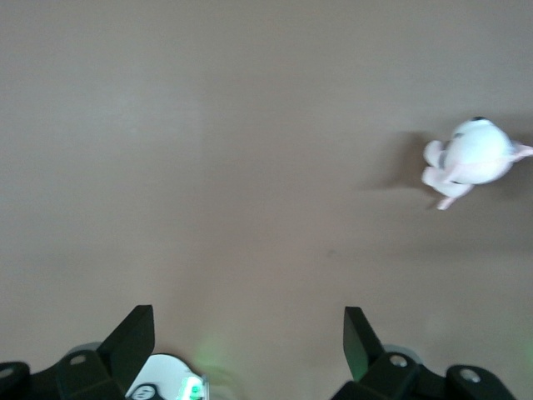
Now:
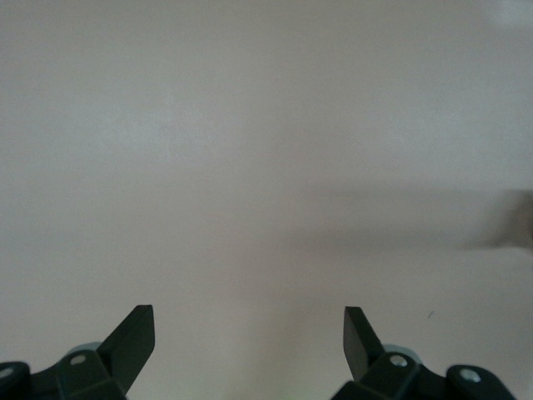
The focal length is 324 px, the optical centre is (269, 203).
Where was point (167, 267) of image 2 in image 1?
[79, 208]
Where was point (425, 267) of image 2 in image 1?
[321, 207]
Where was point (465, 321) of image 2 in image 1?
[364, 260]
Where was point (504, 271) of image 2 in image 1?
[398, 211]
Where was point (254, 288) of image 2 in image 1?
[161, 228]
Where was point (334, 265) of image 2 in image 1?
[234, 206]
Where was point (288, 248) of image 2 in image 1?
[190, 190]
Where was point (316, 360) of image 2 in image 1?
[224, 298]
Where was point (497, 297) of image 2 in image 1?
[393, 236]
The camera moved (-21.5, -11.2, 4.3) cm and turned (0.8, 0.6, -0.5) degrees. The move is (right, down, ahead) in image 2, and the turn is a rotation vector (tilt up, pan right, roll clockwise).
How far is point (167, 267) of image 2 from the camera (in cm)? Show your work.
Match in image 1: (79, 208)
Lens distortion: small
With the camera's turn undone = (79, 208) rotated by (-0.8, -0.6, 0.5) degrees = (74, 211)
Shift in x = 74 - 167 = -93 px
Pixels from centre = 74 - 269 = -195 px
Depth = (focal length * move right - pixels from centre * move ahead) / shift = (324 * (-21.5) - (-195) * 4.3) / (-93) = (-6966 - (-838.5)) / (-93) = -6127.5 / (-93) = 65.9 cm
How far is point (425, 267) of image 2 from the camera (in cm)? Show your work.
Match in image 1: (321, 207)
Lens distortion: small
With the camera's turn undone = (321, 207) rotated by (-0.8, -0.6, 0.5) degrees = (317, 212)
Shift in x = 317 - 425 = -108 px
Pixels from centre = 317 - 269 = 48 px
Depth = (focal length * move right - pixels from centre * move ahead) / shift = (324 * (-21.5) - 48 * 4.3) / (-108) = (-6966 - 206.4) / (-108) = -7172.4 / (-108) = 66.4 cm
